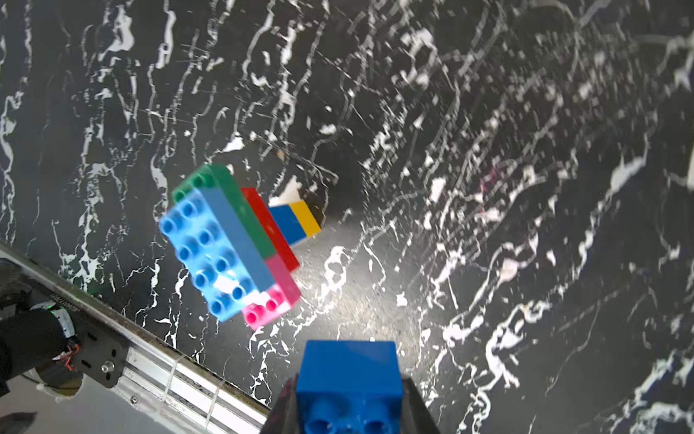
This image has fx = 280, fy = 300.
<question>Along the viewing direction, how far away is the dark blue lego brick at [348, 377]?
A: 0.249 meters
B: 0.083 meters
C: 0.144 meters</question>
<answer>B: 0.083 meters</answer>
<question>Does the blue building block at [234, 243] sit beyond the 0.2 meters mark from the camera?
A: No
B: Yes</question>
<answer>A: No</answer>
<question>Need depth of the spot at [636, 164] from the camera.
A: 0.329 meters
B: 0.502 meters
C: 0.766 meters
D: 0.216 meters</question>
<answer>D: 0.216 meters</answer>
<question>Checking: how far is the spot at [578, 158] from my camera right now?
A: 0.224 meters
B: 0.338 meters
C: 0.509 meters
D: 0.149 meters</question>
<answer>A: 0.224 meters</answer>
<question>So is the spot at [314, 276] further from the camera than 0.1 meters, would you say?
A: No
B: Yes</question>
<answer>B: Yes</answer>
